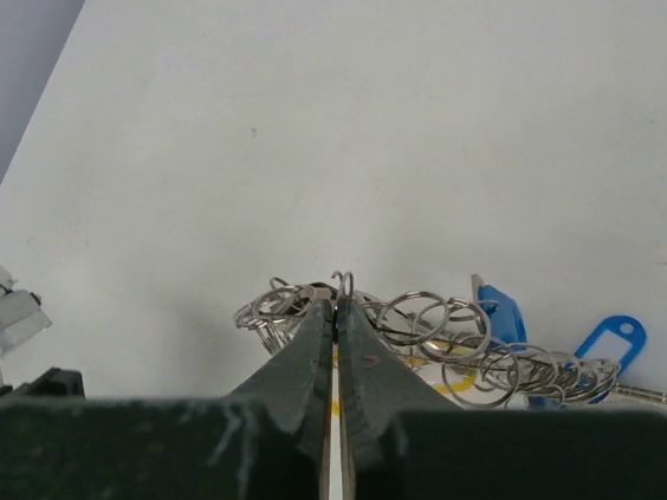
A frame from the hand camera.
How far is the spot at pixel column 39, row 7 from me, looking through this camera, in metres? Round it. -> 0.77 metres
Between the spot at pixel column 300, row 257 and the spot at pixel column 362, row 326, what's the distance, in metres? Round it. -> 0.26 metres
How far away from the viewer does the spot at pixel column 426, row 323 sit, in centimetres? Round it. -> 29 centimetres
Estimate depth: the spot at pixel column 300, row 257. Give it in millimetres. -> 374 millimetres
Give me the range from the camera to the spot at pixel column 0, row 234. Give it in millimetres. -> 674 millimetres
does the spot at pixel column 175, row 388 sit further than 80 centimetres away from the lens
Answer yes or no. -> no
